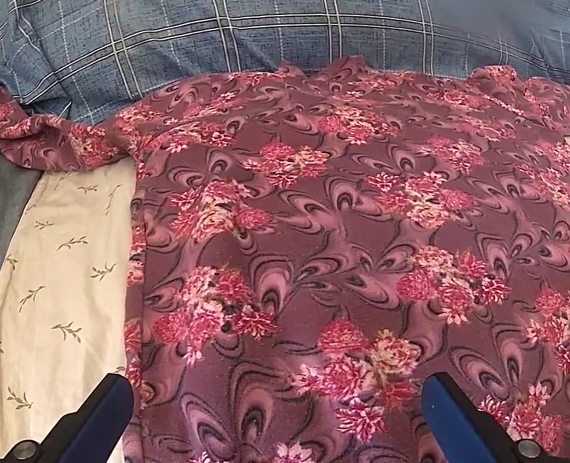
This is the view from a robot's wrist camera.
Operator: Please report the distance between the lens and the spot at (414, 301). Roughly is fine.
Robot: About 15cm.
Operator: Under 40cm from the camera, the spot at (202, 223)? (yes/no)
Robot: Yes.
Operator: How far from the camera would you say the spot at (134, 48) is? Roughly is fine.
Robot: About 36cm.
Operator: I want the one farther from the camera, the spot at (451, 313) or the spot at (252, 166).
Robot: The spot at (252, 166).
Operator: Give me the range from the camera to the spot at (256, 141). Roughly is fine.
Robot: About 25cm.
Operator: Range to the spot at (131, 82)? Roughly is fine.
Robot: About 38cm.
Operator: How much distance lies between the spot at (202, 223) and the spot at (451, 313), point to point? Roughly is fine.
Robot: About 14cm.
